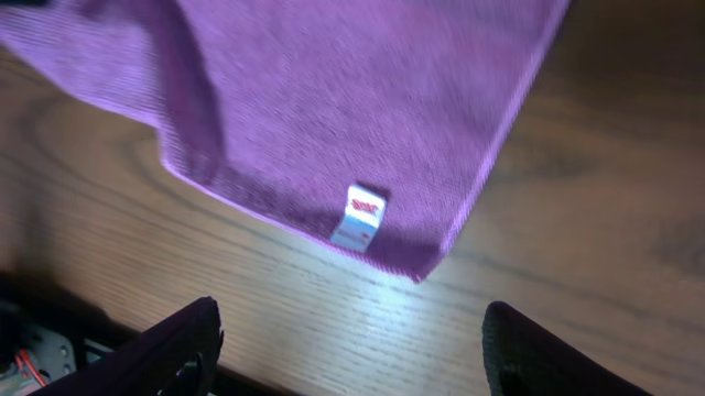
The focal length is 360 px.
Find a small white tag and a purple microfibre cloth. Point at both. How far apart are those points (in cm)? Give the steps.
Small white tag: at (354, 234), depth ≈ 20.8 cm
Purple microfibre cloth: at (306, 97), depth ≈ 20.0 cm
Gap across the image ≈ 8.2 cm
Depth gap = 20.8 − 20.0 = 0.8 cm
Straight-line distance = √(gap across the image² + depth gap²) = √(8.2² + 0.8²) = 8.2 cm
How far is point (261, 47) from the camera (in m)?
0.201
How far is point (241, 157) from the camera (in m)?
0.224
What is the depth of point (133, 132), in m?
0.251
